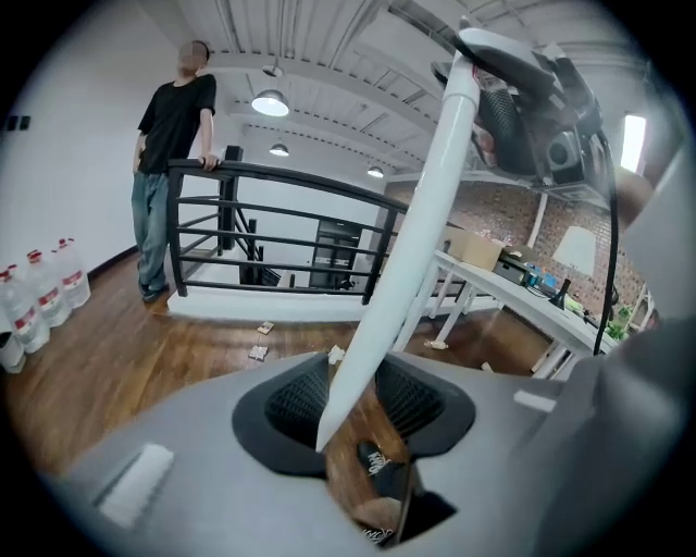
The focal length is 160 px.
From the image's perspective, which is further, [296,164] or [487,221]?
[296,164]

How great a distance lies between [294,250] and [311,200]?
6.633 ft

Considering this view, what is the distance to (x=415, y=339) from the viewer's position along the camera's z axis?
1279 millimetres

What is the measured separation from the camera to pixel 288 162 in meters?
4.86

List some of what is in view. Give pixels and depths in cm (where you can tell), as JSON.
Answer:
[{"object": "black railing", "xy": [293, 177], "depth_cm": 82.2}, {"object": "person", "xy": [172, 131]}]

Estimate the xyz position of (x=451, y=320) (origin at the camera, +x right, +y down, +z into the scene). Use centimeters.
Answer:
(84.3, 37.9, 118.5)

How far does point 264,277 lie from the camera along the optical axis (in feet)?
17.31

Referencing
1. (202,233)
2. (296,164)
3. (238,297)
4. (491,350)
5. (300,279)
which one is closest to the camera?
(202,233)

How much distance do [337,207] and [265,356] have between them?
609.4 cm

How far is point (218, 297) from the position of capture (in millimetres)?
986

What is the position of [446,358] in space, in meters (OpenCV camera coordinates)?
(0.781, 0.676, 1.113)

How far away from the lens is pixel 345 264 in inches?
300.50

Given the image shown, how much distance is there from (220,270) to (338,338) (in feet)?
4.37

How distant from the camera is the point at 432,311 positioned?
1.63 metres

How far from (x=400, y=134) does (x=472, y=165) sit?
192.7 centimetres

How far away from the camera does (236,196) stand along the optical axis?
163.3 cm

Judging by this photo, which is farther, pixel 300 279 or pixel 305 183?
pixel 300 279

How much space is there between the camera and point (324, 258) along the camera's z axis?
716.6 centimetres
